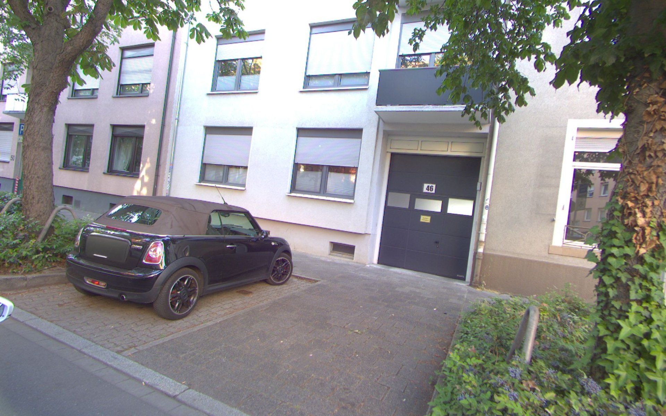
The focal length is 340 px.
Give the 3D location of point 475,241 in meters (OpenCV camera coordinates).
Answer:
(3.48, 0.56, 8.44)

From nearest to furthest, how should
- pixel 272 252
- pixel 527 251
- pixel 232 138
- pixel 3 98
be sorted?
pixel 272 252 < pixel 527 251 < pixel 232 138 < pixel 3 98

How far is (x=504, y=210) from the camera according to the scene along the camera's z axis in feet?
25.5

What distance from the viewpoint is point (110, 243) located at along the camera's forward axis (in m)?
3.99

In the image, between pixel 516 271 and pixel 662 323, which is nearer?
pixel 662 323

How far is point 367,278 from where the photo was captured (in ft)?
25.2

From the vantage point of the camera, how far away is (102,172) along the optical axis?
13.9 meters

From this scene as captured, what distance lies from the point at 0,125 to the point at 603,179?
91.9 ft

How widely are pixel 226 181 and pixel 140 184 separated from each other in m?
4.05

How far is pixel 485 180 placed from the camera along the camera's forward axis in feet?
26.2

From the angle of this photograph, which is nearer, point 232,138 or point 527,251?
point 527,251

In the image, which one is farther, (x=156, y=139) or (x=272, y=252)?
(x=156, y=139)

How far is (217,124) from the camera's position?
37.4ft

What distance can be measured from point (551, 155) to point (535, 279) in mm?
2621

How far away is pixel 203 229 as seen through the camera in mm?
4580

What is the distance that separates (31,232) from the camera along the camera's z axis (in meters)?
4.99

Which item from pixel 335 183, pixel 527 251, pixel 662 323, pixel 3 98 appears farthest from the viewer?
pixel 3 98

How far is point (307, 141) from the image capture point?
10.0 meters

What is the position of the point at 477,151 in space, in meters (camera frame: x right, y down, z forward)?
(3.56, -1.59, 8.54)

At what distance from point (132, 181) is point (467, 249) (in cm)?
1211

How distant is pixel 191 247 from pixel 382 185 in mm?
6192

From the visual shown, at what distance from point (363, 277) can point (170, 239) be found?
4570 mm

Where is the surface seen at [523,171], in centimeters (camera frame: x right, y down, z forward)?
(422, -98, 767)
